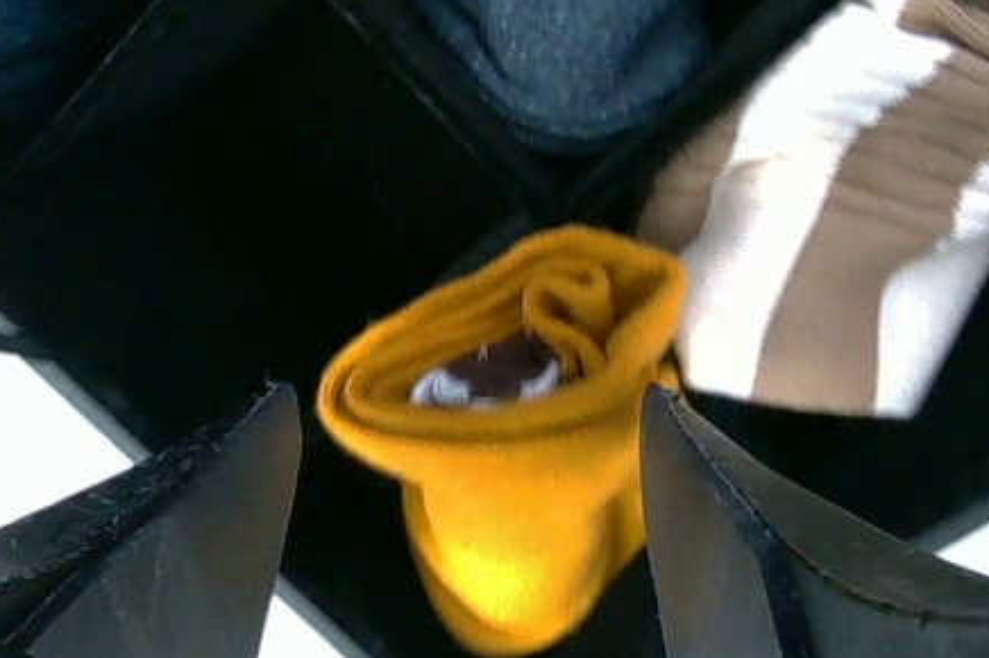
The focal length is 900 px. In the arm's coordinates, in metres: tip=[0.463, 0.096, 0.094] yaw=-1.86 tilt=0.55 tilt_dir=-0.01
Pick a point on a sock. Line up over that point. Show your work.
Sock: at (520, 488)
Going straight down, the gripper lands at: (479, 381)
Error right in the picture ≈ 0.009 m
Error up in the picture ≈ -0.018 m
Picture right, in the arm's axes = (cos(yaw), sin(yaw)) = (cos(-1.86), sin(-1.86)) = (-0.285, -0.958)
Picture up, in the arm's axes = (-sin(yaw), cos(yaw)) = (0.958, -0.285)
Move = error right · picture right + error up · picture up = 0.009 · (-0.285, -0.958) + (-0.018) · (0.958, -0.285) = (-0.020, -0.003) m
Target = tip + move = (0.463, 0.096) + (-0.020, -0.003) = (0.443, 0.093) m
Length of the move = √((-0.020)² + (-0.003)²) = 0.02022 m
Lined up before the move (within 0.02 m)? 0.02022 ≥ 0.02, so no
